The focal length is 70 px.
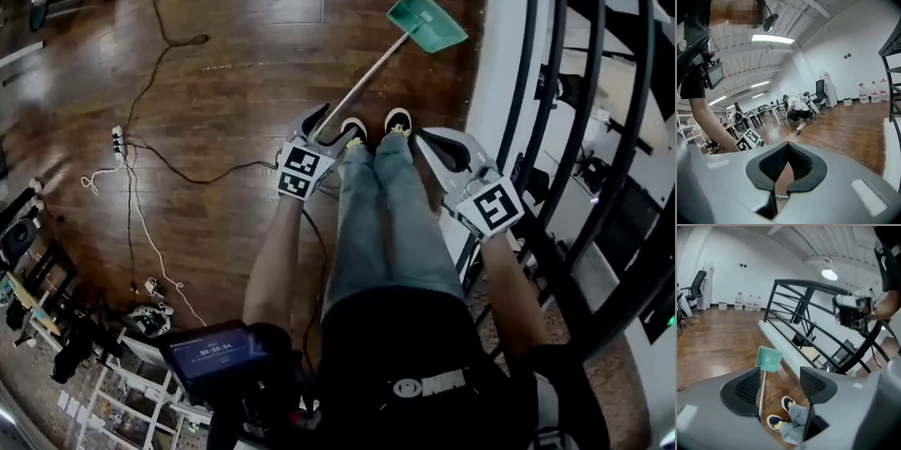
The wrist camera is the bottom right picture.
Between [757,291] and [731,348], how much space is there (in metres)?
2.070

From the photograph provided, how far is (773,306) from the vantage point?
102.46 inches

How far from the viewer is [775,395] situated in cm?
44.7

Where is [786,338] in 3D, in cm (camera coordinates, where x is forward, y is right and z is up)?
(88.5, -3.2, -1.5)

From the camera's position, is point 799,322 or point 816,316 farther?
point 816,316

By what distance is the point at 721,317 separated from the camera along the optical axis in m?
0.911

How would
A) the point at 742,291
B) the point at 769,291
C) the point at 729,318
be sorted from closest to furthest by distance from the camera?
the point at 729,318, the point at 742,291, the point at 769,291

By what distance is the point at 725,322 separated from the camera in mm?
871

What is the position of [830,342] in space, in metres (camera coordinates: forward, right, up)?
(4.308, 2.910, -0.319)

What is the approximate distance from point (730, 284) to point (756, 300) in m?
0.950

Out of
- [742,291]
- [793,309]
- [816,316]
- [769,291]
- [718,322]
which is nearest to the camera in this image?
[718,322]

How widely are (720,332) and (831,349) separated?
5.462 metres

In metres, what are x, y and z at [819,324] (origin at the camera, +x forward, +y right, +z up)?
(4.832, 2.352, 1.030)

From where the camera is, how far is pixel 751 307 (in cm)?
174.0

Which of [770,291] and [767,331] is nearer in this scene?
[767,331]

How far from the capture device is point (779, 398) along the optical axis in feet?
1.436

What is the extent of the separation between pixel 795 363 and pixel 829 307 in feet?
17.459

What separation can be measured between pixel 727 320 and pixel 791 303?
8.838ft

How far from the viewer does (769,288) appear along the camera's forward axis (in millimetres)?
1914

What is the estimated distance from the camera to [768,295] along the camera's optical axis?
2.088 meters

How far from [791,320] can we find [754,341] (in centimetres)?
125.5

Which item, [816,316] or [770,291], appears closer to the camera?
[770,291]

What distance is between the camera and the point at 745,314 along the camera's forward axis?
4.693 ft
